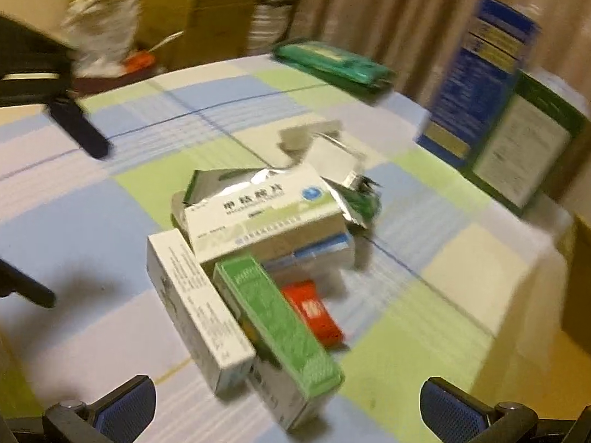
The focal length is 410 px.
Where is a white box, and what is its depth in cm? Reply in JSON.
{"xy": [278, 216], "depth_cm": 31.8}
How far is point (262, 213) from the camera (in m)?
0.322
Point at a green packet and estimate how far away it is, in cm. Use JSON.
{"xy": [350, 73], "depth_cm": 65.5}
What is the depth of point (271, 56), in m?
0.725
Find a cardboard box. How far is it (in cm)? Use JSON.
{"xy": [217, 344], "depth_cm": 25.4}
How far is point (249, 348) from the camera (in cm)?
25.6
